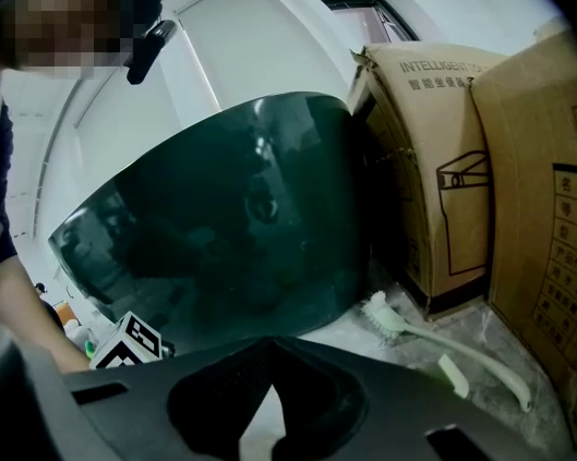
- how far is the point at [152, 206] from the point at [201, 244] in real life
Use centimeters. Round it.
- 11 centimeters
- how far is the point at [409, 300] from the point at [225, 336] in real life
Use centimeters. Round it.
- 45 centimeters
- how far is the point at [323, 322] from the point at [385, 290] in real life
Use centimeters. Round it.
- 19 centimeters
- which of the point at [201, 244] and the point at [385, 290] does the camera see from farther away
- the point at [385, 290]
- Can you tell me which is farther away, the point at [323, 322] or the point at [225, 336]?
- the point at [323, 322]
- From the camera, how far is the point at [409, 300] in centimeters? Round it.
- 33 centimeters
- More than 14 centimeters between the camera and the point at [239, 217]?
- yep
